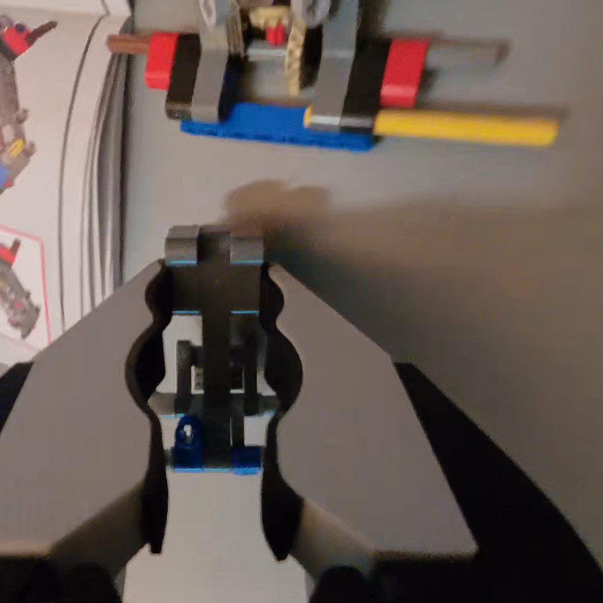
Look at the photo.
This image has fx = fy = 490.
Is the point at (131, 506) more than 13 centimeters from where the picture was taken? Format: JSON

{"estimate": false}

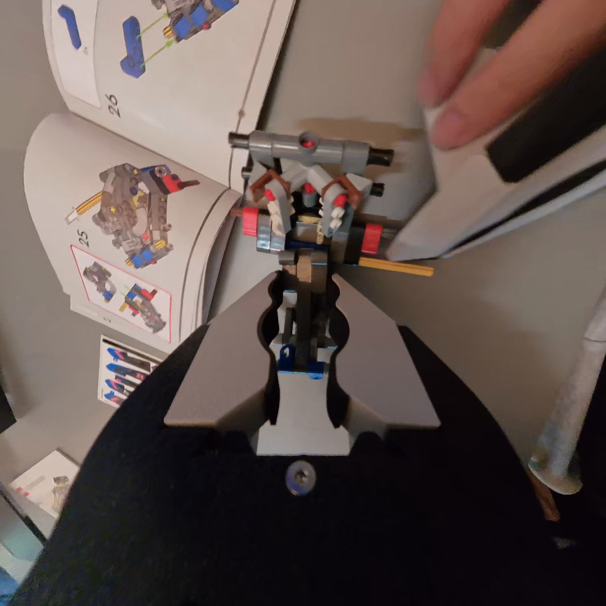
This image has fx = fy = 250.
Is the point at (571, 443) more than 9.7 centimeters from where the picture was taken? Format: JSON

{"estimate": true}

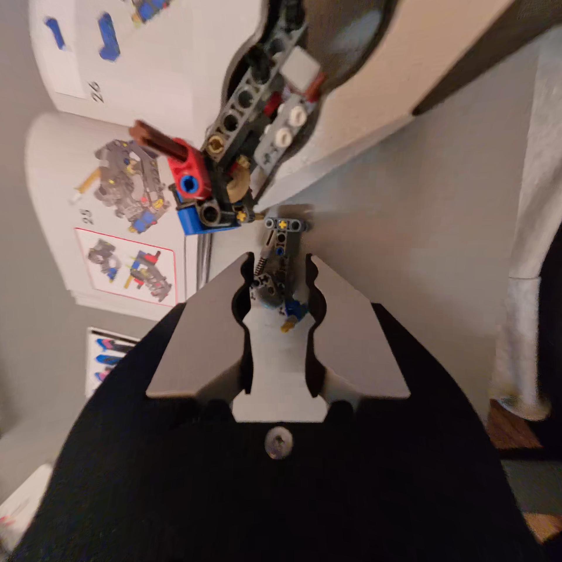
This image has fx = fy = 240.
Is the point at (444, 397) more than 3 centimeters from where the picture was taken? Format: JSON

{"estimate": true}

